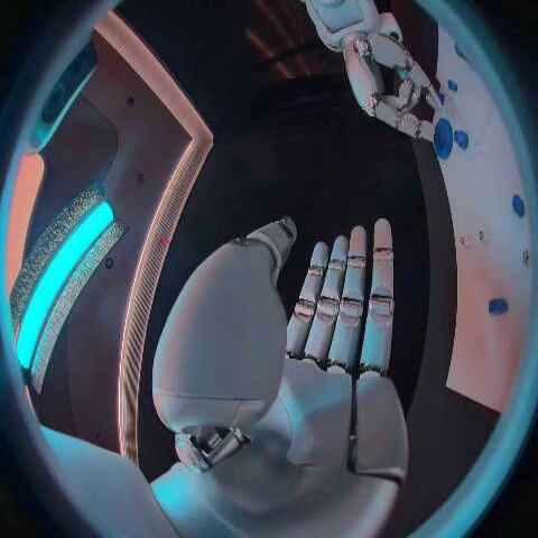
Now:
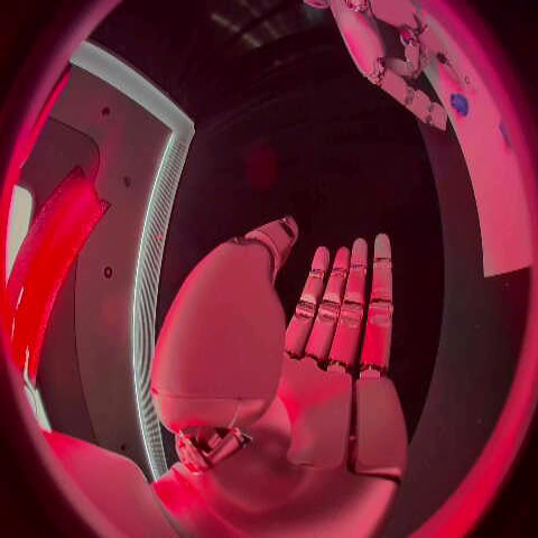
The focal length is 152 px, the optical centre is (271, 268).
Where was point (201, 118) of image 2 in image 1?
[220, 133]
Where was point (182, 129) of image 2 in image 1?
[201, 140]
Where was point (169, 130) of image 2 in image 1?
[189, 138]
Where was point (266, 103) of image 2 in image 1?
[287, 137]
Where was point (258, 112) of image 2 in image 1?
[278, 144]
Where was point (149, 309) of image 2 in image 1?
[145, 306]
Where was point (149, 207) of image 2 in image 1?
[159, 207]
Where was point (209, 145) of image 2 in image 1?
[226, 162]
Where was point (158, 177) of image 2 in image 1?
[172, 180]
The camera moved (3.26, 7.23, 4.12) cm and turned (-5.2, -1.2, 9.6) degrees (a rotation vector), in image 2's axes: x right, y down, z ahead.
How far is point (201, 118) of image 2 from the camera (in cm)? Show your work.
Match in image 1: (220, 133)
Lens distortion: too large to triangulate
Depth ≈ 120.4 cm
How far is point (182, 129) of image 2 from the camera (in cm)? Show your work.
Match in image 1: (201, 140)
Lens distortion: too large to triangulate
Depth ≈ 110.2 cm
